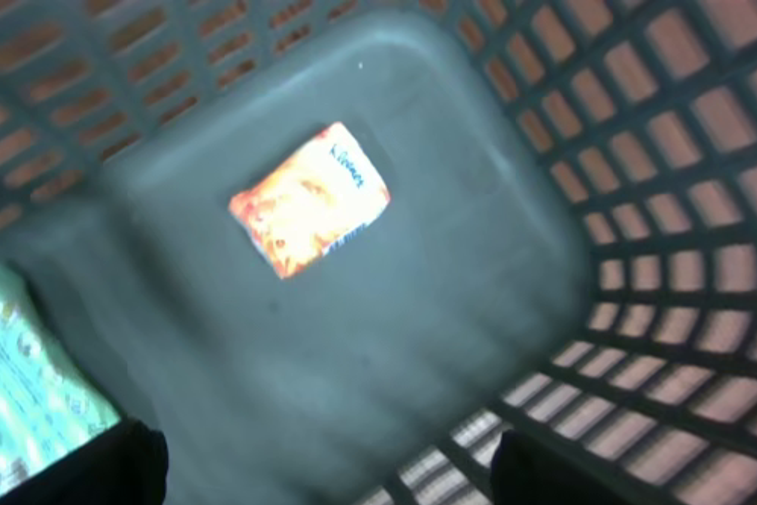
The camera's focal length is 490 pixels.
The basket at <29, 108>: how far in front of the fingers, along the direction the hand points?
129 mm more.
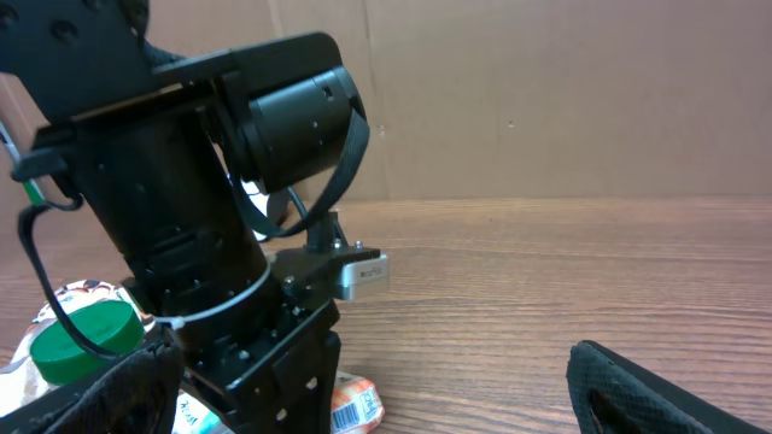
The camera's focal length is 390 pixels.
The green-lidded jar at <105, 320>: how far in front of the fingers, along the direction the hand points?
163 mm more.
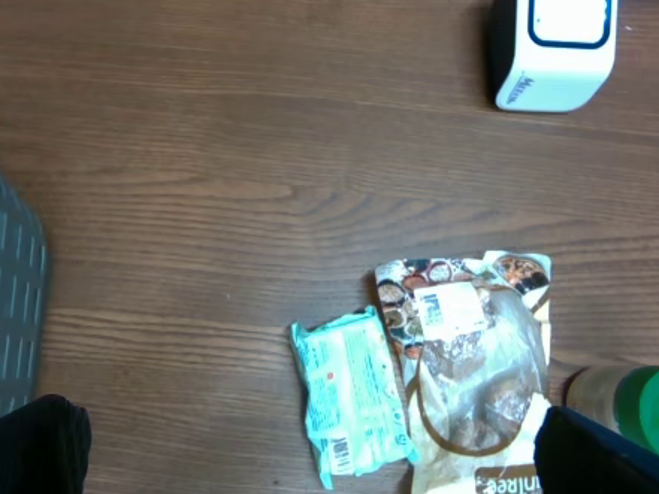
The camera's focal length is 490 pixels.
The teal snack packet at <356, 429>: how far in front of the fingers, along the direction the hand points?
196 mm more.
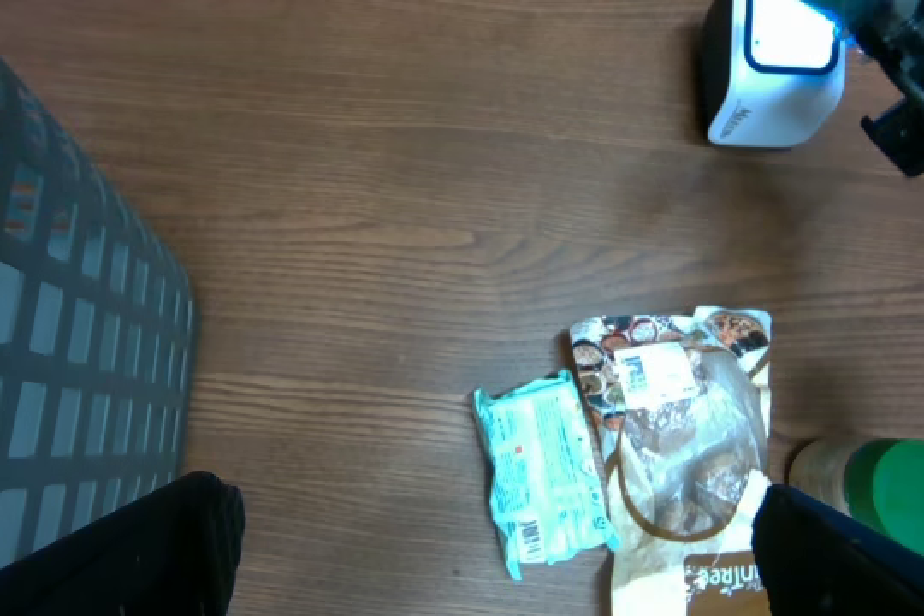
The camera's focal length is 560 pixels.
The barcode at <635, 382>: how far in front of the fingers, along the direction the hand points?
242 mm more.
